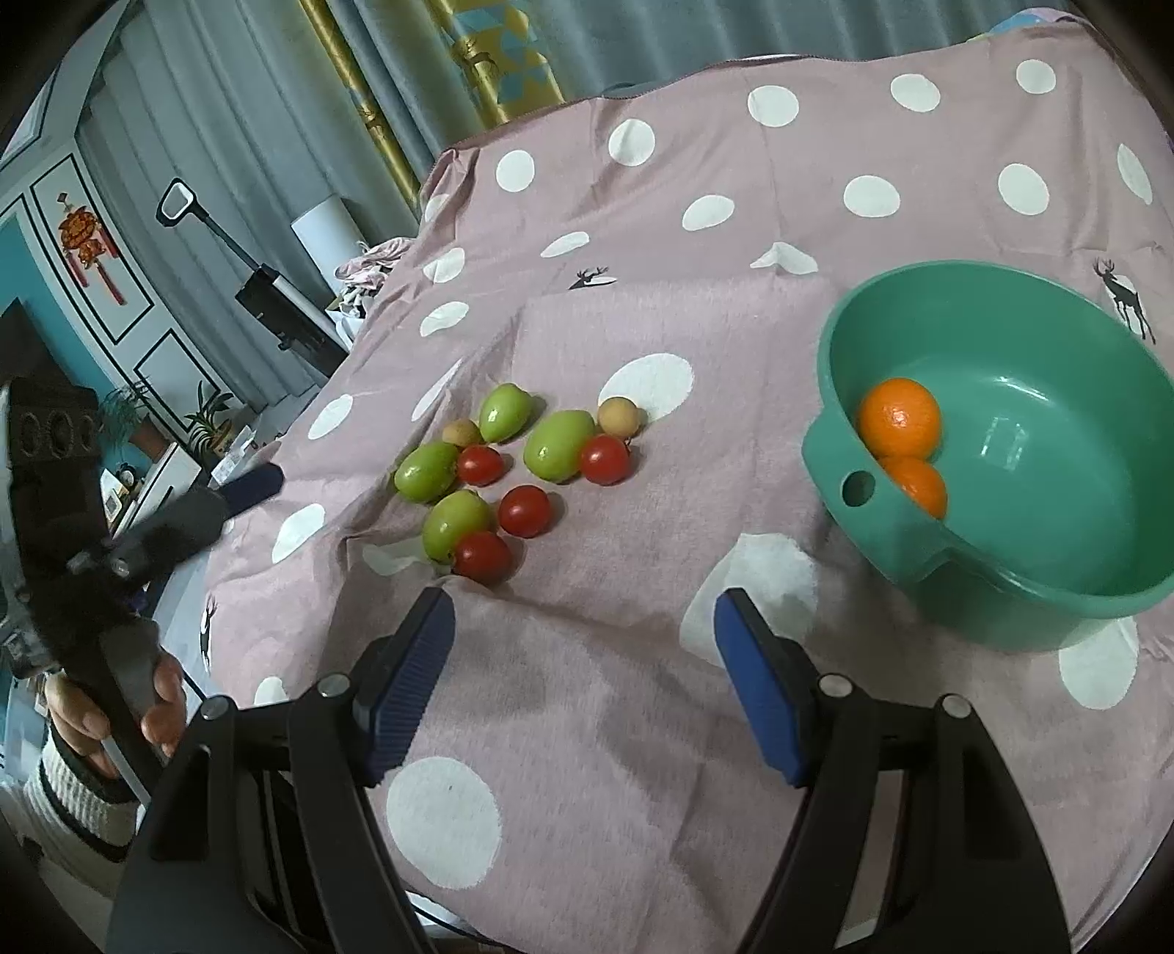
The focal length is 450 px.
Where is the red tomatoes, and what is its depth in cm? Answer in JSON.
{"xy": [524, 511], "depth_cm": 24.3}
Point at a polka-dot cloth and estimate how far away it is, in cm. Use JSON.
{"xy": [587, 705], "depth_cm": 15.7}
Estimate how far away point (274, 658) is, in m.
0.250
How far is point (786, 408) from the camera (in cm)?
21.4
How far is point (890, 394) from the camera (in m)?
0.175
